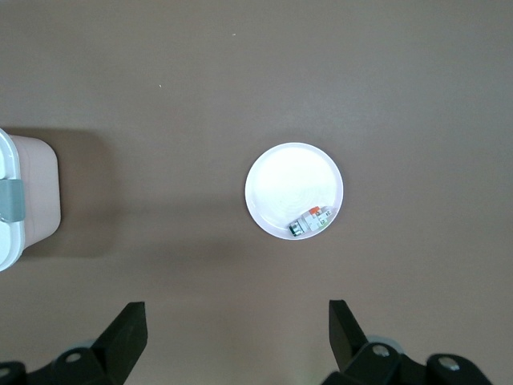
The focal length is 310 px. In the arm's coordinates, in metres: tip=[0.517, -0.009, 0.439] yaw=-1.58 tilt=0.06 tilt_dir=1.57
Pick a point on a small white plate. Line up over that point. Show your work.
Small white plate: pixel (294, 178)
Going straight down, the gripper lands at: (264, 198)
Error right in the picture ≈ 0.059 m
Error up in the picture ≈ 0.037 m
Picture right, in the arm's axes = (cos(yaw), sin(yaw)) = (cos(-1.58), sin(-1.58)) = (-0.009, -1.000)
Picture up, in the arm's axes = (-sin(yaw), cos(yaw)) = (1.000, -0.009)
Move = error right × picture right + error up × picture up = 0.059 × (-0.009, -1.000) + 0.037 × (1.000, -0.009) = (0.036, -0.059) m
Target = tip + move = (0.517, -0.009) + (0.036, -0.059) = (0.553, -0.068) m
Length of the move = √(0.036² + (-0.059)²) = 0.069 m
Already lined up (within 0.02 m)? 0.069 ≥ 0.02, so no
